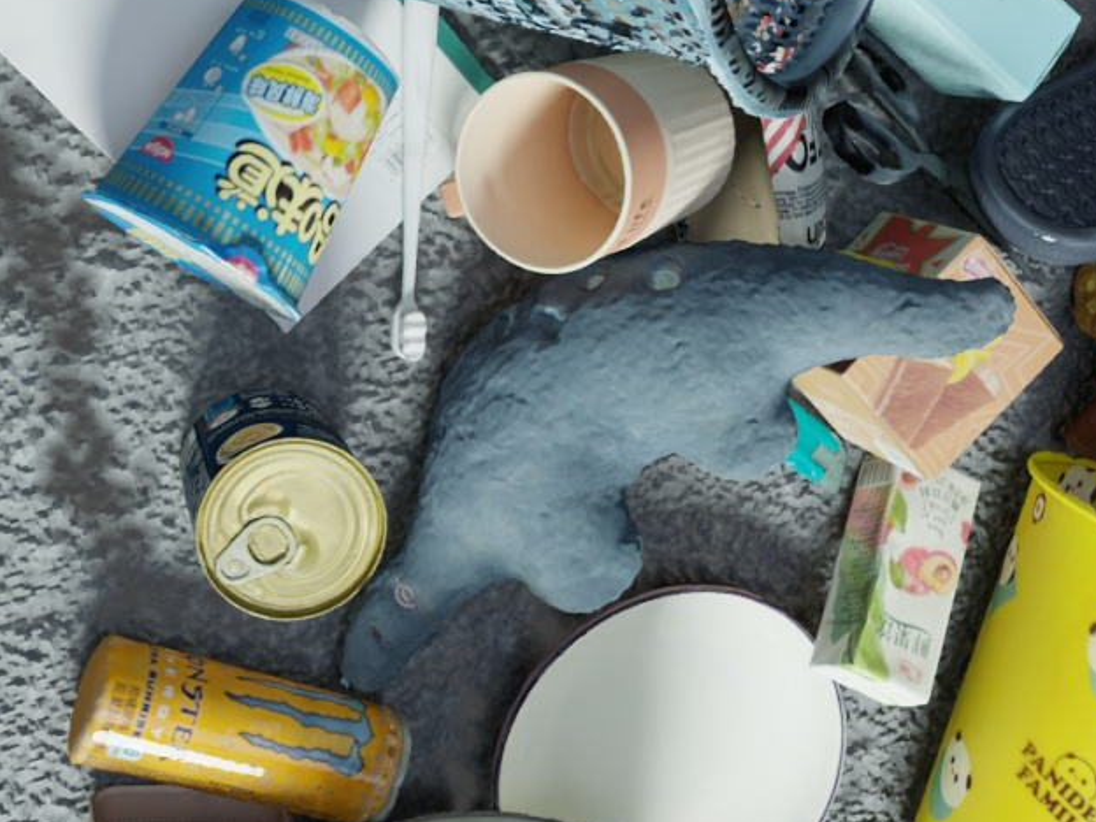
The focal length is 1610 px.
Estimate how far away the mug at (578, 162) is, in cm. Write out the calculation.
Edge pixels: (455, 154), (735, 154)
Real size across the line of sight ≈ 12.2 cm
Size in the image = 735 - 455 = 280 px
Distance = focal length × real size / size in the image = 1610 × 12.2 / 280 = 70.2 cm
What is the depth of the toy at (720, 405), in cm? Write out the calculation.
Edge pixels: (353, 691), (956, 281)
Real size across the line of sight ≈ 32.7 cm
Size in the image = √((956 - 353)² + (691 - 281)²) = 729 px
Distance = focal length × real size / size in the image = 1610 × 32.7 / 729 = 72.2 cm
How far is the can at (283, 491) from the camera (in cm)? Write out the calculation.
Edge pixels: (283, 392), (283, 621)
Real size across the line of sight ≈ 9.8 cm
Size in the image = 621 - 392 = 229 px
Distance = focal length × real size / size in the image = 1610 × 9.8 / 229 = 68.9 cm
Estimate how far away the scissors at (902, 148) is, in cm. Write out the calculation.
Edge pixels: (875, 36), (980, 229)
Real size across the line of sight ≈ 10.8 cm
Size in the image = √((980 - 875)² + (229 - 36)²) = 220 px
Distance = focal length × real size / size in the image = 1610 × 10.8 / 220 = 79.0 cm
